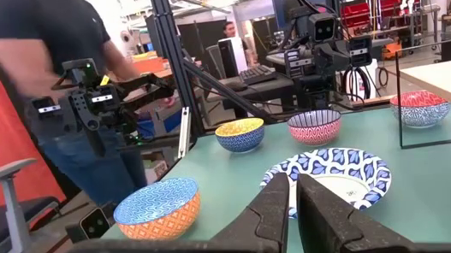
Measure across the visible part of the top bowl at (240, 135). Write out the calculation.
Actual size: about 10.6 cm
Edges: (217, 137), (264, 133)
Apparent size = sqrt((264 - 217)^2 + (137 - 133)^2) = 47 px
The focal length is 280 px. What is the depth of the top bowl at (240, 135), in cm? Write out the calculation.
Distance from the camera = focal length * actual size / apparent size = 280 * 10.6 / 47 = 63.1 cm
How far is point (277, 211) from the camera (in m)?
0.07
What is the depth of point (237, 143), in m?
0.61
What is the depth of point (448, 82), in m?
0.32
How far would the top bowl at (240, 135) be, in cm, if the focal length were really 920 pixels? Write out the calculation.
Distance from the camera = focal length * actual size / apparent size = 920 * 10.6 / 47 = 207.5 cm
